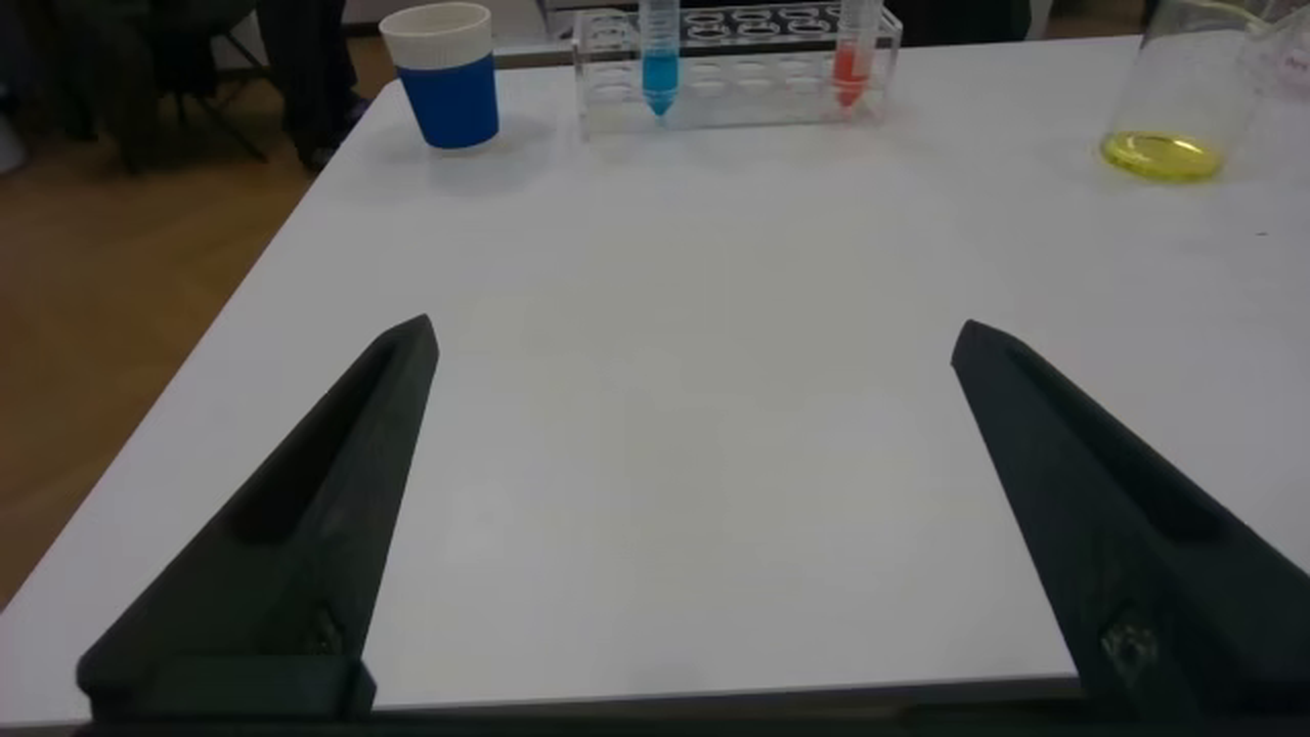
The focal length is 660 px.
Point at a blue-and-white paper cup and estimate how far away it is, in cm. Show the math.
Position in the image: (439, 33)
Edges: (402, 79), (494, 72)
Size in pixels = sqrt((494 - 402)^2 + (79 - 72)^2) = 92 px
True size ≈ 6.4 cm
Distance = focal length * true size / size in pixels = 660 * 6.4 / 92 = 45.9 cm
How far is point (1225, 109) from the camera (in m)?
0.39
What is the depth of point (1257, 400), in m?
0.29
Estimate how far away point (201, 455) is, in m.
0.30
